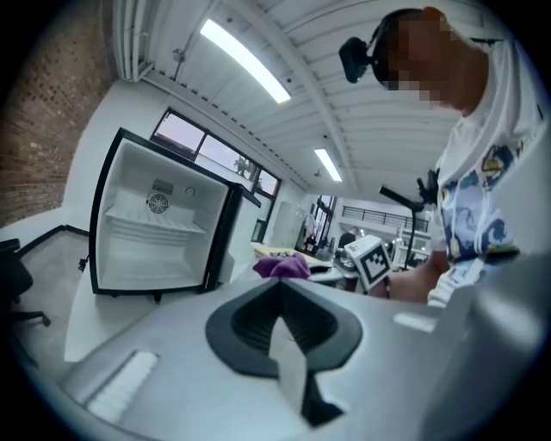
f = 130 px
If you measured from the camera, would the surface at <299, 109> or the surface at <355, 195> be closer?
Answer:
surface at <299, 109>
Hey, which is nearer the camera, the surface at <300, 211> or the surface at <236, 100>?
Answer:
surface at <236, 100>
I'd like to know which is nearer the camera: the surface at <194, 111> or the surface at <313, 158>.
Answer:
surface at <194, 111>
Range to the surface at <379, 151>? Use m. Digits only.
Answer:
1.66
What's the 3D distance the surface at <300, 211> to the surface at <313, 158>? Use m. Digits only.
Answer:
1.54
